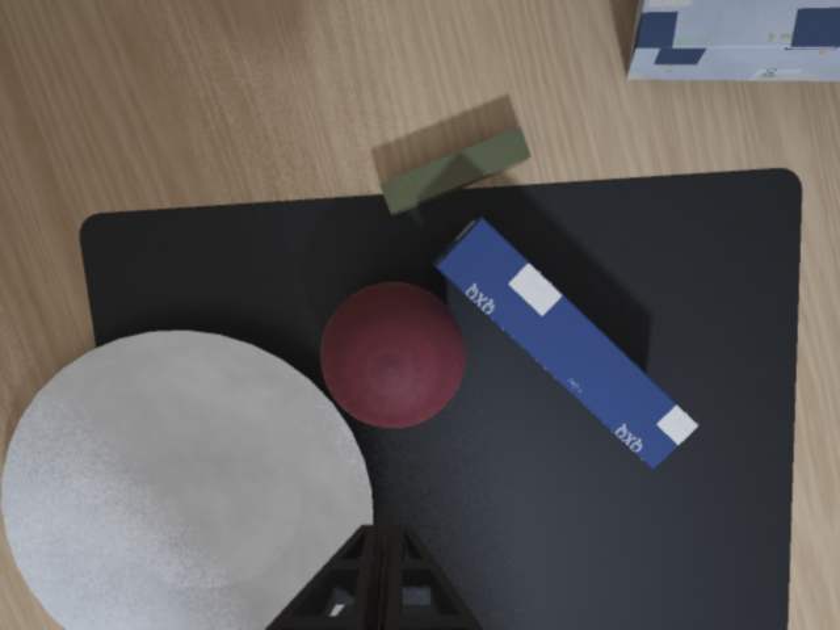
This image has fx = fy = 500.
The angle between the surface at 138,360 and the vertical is 65 degrees.
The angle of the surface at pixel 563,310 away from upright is 90 degrees.
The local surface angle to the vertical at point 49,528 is 64 degrees.
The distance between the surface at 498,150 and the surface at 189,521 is 11 in.
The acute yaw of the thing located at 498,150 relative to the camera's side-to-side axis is 21 degrees.
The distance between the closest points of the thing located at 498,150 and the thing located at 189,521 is 4 in.
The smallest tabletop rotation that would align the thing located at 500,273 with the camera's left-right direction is 43 degrees.
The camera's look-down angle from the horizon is 83 degrees.
